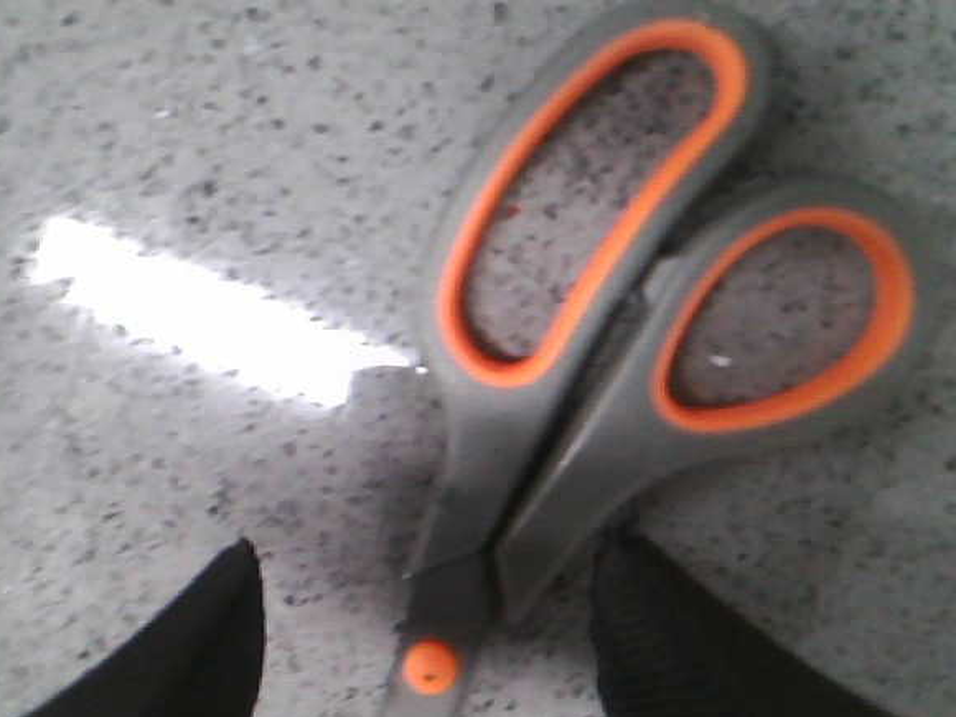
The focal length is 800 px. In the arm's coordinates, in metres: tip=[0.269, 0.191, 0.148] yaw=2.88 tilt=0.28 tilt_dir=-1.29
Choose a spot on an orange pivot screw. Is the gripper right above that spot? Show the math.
Orange pivot screw: pixel (429, 666)
Spot straight below the gripper: (462, 533)
Offset right in the image: about -0.006 m
Offset up in the image: about -0.023 m
Image right, in the arm's axes = (cos(yaw), sin(yaw)) = (cos(2.88), sin(2.88)) = (-0.966, 0.259)
Image up, in the arm's axes = (-sin(yaw), cos(yaw)) = (-0.259, -0.966)
Move = offset right * image right + offset up * image up = -0.006 * (-0.966, 0.259) + (-0.023) * (-0.259, -0.966) = (0.012, 0.021) m
Goal = tip + move = (0.269, 0.191) + (0.012, 0.021) = (0.281, 0.212) m
Length of the move = sqrt(0.012^2 + 0.021^2) = 0.024 m
Lined up (within 0.02 m)? 0.024 >= 0.02, so no
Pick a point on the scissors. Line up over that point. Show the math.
Scissors: pixel (561, 361)
Spot straight below the gripper: (462, 533)
Offset right in the image: about 0.018 m
Offset up in the image: about 0.032 m
Image right, in the arm's axes = (cos(yaw), sin(yaw)) = (cos(2.88), sin(2.88)) = (-0.966, 0.259)
Image up, in the arm's axes = (-sin(yaw), cos(yaw)) = (-0.259, -0.966)
Move = offset right * image right + offset up * image up = 0.018 * (-0.966, 0.259) + 0.032 * (-0.259, -0.966) = (-0.026, -0.026) m
Goal = tip + move = (0.269, 0.191) + (-0.026, -0.026) = (0.243, 0.165) m
Length of the move = sqrt((-0.026)^2 + (-0.026)^2) = 0.037 m
Lined up to begin with (within 0.02 m)? 0.037 >= 0.02, so no
